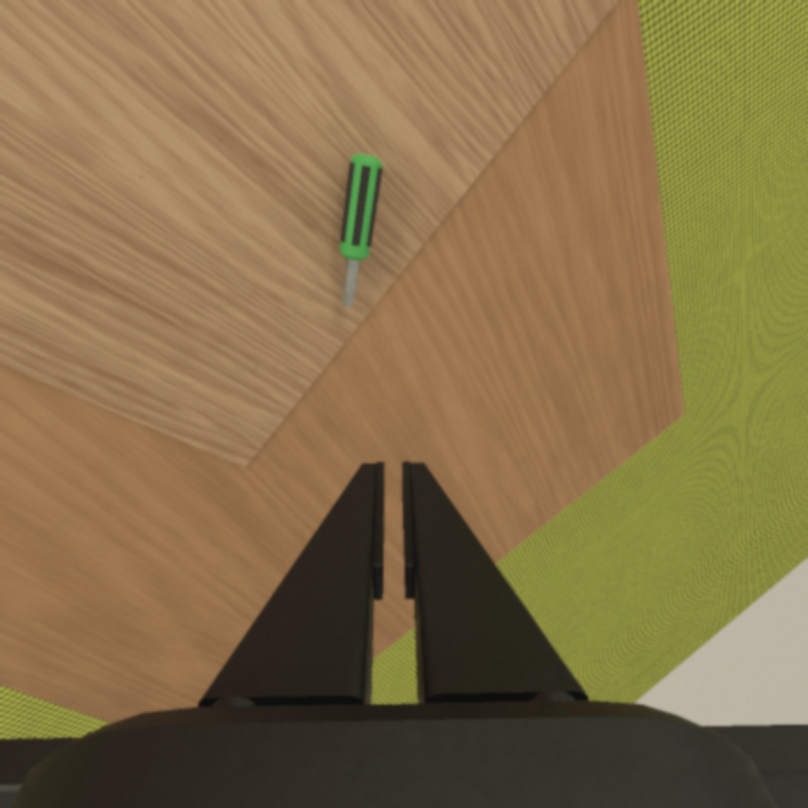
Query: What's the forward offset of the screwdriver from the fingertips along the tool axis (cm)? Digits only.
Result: 24.9
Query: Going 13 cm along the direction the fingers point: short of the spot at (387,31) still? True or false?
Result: True.
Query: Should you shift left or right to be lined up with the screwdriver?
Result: left
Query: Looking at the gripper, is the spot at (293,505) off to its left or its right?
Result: left
